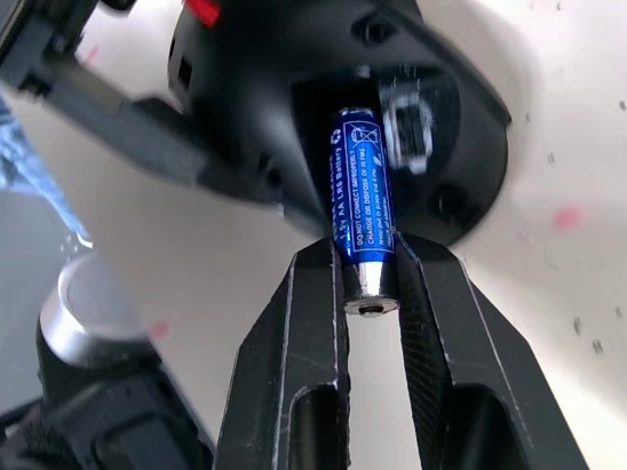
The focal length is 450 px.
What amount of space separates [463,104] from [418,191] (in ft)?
0.072

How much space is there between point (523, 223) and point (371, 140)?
0.153ft

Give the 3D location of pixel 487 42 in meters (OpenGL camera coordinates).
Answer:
(0.047, 0.052, -0.118)

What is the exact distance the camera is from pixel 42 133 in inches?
7.59

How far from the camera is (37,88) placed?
108 mm

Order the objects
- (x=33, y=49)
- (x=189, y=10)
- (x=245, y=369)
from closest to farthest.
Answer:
(x=245, y=369) → (x=33, y=49) → (x=189, y=10)

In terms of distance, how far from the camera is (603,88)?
107 mm

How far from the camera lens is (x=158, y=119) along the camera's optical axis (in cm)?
11.3

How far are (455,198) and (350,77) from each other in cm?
3.8

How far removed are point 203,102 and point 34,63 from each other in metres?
0.040

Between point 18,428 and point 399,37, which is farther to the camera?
point 18,428

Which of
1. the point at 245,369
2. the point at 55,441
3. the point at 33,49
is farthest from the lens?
the point at 55,441

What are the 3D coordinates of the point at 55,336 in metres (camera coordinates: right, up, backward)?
(-0.191, -0.075, -0.336)

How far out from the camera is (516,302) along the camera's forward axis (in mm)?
115

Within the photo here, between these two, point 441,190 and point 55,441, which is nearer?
point 441,190

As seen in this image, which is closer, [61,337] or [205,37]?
[205,37]

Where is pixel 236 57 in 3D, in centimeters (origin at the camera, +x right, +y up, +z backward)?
(-2.0, 4.5, -11.4)

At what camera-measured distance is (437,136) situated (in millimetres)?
101

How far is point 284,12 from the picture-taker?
0.109 m

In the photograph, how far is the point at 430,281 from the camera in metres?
0.074

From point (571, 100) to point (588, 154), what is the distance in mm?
15

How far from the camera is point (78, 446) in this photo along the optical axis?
28.8 cm
